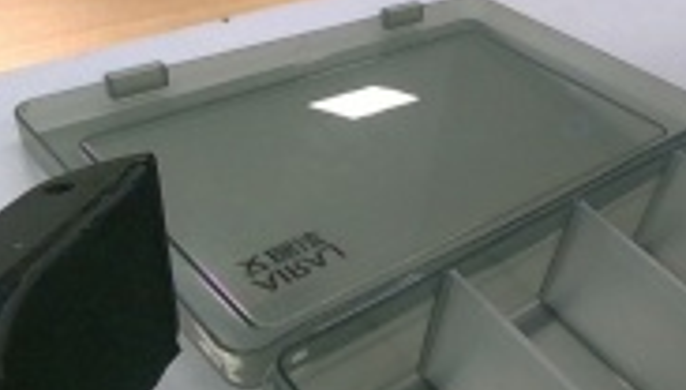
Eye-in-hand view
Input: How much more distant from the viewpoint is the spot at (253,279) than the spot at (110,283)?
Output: 5.7 inches.
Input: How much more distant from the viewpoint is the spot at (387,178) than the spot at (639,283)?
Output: 2.9 inches.
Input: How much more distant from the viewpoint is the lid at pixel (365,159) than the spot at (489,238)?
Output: 3.3 inches.
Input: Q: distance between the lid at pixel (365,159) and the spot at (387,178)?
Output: 0.5 inches.
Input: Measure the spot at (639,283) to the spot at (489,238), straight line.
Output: 1.7 inches.
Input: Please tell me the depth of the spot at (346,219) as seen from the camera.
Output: 10.2 inches.
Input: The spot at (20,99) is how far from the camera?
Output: 11.4 inches.
